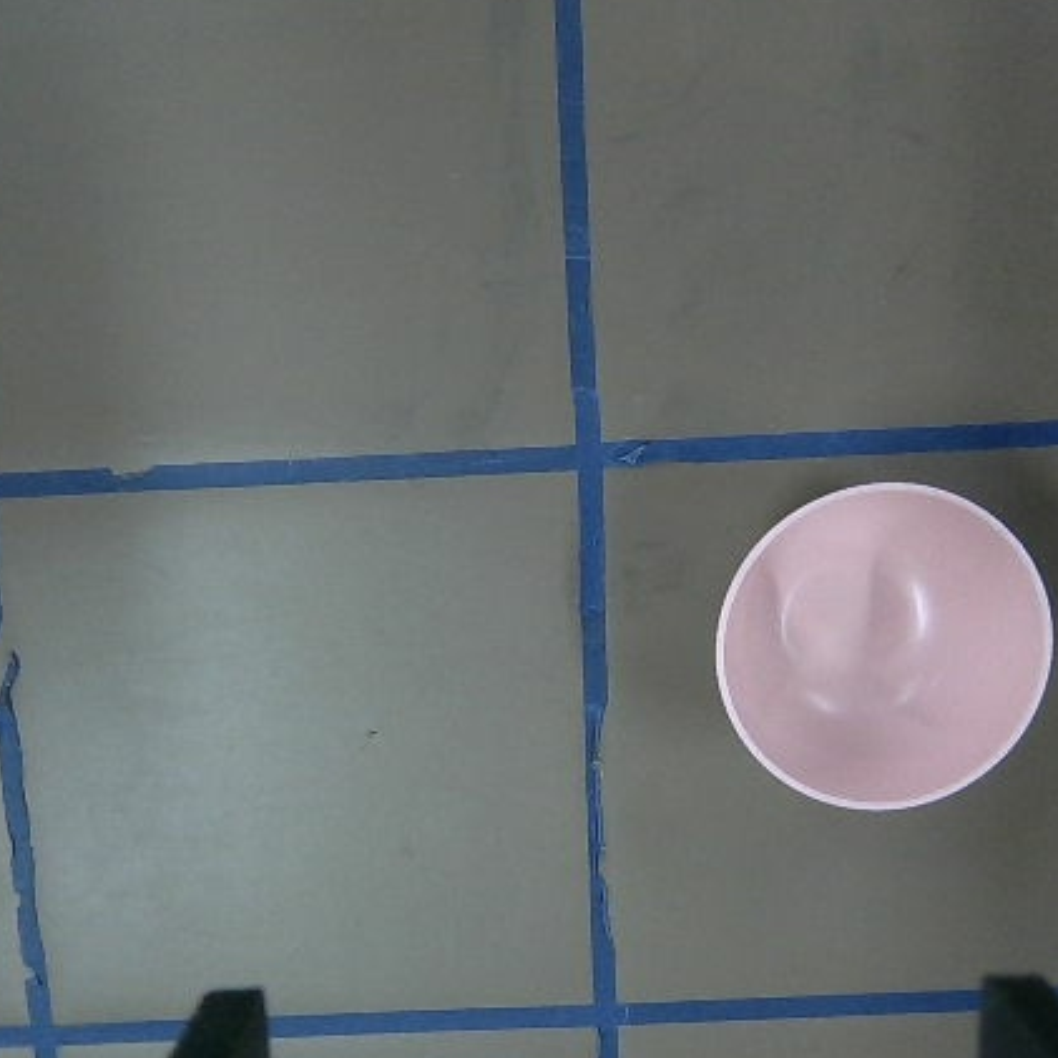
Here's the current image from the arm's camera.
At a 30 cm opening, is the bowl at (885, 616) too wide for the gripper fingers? No.
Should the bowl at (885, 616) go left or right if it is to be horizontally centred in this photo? Left.
